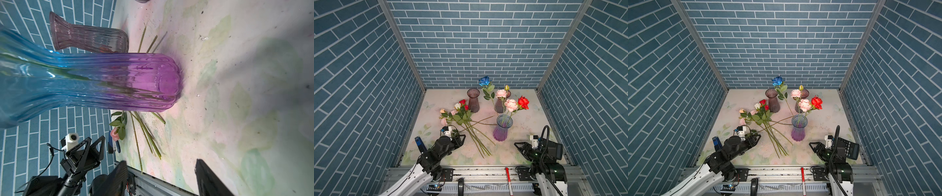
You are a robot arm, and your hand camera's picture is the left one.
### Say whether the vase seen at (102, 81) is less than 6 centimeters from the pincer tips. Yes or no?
no

